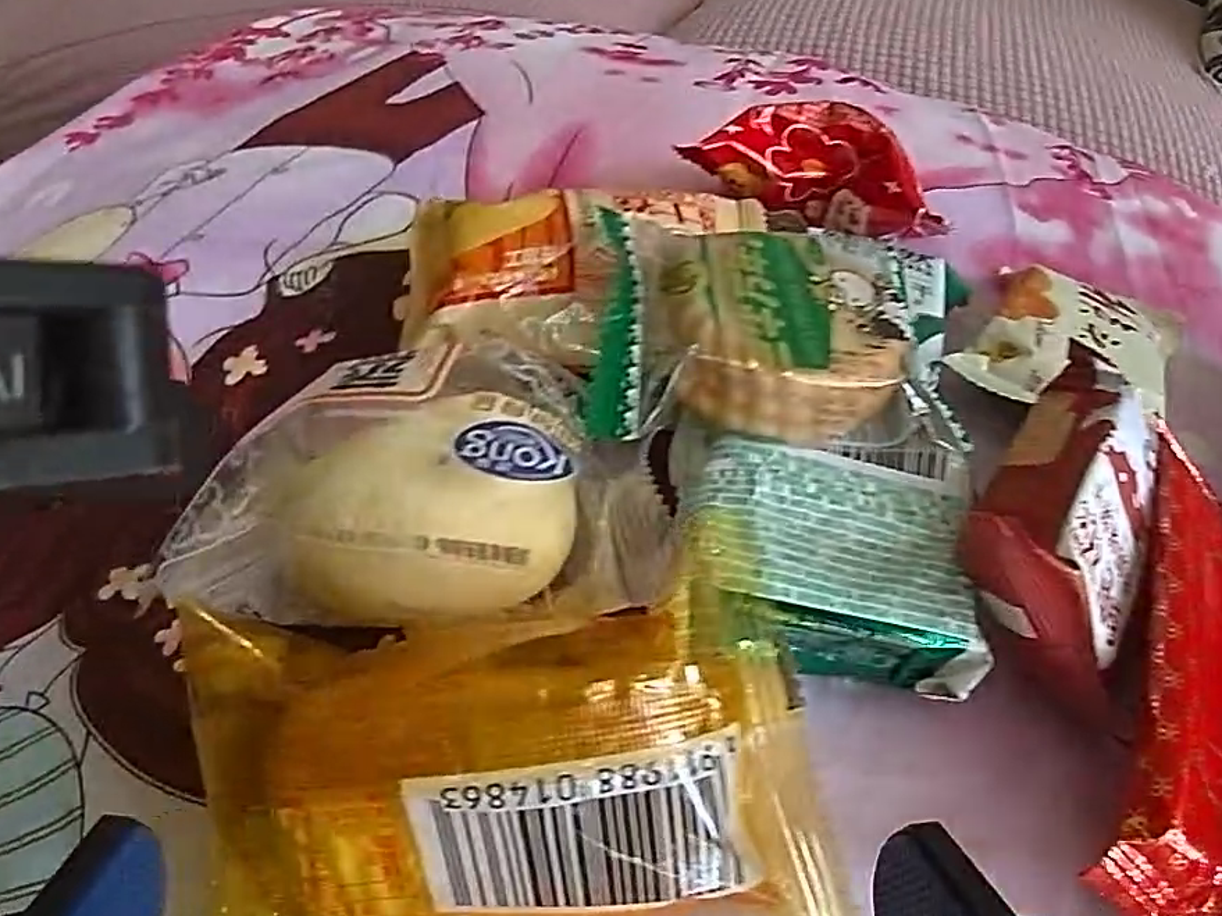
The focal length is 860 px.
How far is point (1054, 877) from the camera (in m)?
0.131
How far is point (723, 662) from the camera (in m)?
0.120
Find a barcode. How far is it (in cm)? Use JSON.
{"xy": [616, 831], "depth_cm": 11.1}
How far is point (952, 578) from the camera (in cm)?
14.8
